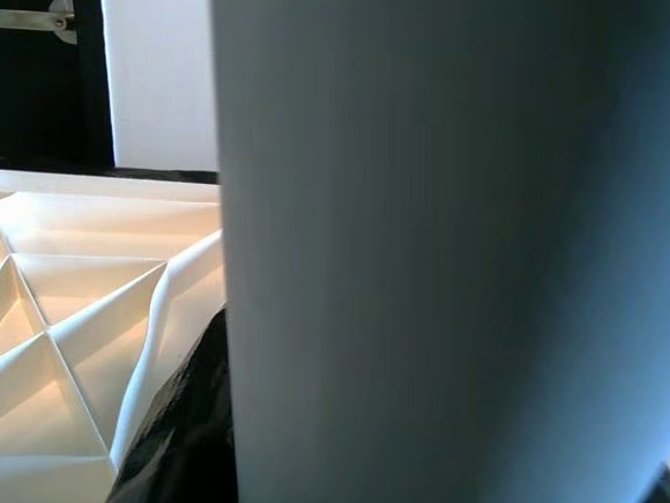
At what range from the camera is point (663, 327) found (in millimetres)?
53

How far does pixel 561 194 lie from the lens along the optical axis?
0.151 feet

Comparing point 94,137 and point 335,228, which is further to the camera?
point 94,137

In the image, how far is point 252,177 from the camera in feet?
0.18

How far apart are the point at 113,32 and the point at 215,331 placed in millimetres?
643

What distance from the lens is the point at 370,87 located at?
1.77 inches

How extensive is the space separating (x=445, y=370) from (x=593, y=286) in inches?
0.71

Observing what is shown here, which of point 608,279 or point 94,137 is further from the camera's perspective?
point 94,137

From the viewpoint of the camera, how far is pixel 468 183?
47 millimetres

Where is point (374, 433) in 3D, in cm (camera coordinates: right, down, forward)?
(0.5, 2.2, 5.7)

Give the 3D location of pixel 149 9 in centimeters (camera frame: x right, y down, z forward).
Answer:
(-23.1, -30.1, 57.7)

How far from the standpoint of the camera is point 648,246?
4.9 cm

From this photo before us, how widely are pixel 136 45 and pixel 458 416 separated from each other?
664mm

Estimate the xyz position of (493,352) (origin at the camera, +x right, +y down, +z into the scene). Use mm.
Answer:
(18, 11, 52)

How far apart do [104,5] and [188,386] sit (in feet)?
2.15

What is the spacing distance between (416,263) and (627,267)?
0.02m

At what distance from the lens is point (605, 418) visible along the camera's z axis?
5.6cm

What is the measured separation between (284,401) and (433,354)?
21 mm

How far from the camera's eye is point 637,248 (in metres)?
0.05

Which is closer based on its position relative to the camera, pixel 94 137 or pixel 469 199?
pixel 469 199

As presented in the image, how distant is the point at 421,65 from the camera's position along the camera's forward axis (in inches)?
1.71
